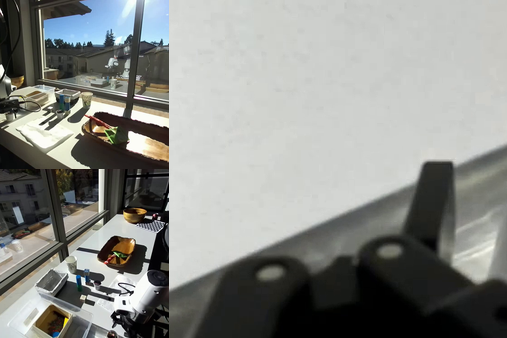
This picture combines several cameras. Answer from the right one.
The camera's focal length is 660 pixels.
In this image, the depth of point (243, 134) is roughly 20.0 cm.
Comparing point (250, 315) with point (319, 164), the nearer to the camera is point (250, 315).
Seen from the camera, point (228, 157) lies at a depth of 20.7 cm.
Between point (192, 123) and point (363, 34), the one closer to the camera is point (363, 34).
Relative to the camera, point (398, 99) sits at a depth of 17.7 cm.
